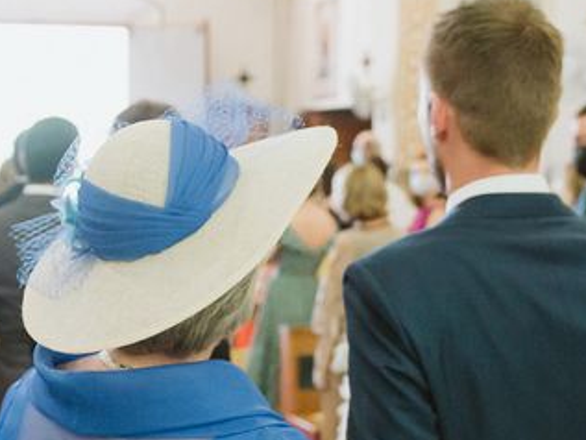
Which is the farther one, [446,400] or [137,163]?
[446,400]

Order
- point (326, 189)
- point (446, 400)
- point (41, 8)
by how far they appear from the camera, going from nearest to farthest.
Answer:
point (446, 400) < point (326, 189) < point (41, 8)

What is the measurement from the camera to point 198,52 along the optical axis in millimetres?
17098

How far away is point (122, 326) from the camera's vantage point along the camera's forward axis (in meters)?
1.47

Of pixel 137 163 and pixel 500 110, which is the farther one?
pixel 500 110

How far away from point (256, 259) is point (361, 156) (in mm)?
7755

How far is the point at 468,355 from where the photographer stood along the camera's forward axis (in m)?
1.83

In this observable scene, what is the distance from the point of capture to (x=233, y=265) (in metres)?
1.50

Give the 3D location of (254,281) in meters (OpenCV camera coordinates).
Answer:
(-0.05, 0.08, 1.59)

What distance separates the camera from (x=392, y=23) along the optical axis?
42.6ft

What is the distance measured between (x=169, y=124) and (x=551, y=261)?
643 millimetres

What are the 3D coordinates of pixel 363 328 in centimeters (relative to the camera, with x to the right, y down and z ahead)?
(10, 16, 186)

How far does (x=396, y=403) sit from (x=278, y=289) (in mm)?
4938

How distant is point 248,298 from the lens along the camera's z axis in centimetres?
160

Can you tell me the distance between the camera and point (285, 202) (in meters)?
1.57

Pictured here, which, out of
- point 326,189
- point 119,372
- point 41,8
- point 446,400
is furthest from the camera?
point 41,8

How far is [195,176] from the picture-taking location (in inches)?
60.1

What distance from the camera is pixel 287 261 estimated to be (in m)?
6.73

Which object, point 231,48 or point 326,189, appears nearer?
point 326,189

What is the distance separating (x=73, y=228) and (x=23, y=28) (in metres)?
16.5

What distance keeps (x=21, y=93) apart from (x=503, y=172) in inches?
639

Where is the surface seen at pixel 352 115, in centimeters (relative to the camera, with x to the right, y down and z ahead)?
(70, -123, 1533)

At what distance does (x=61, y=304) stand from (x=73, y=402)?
0.40 ft
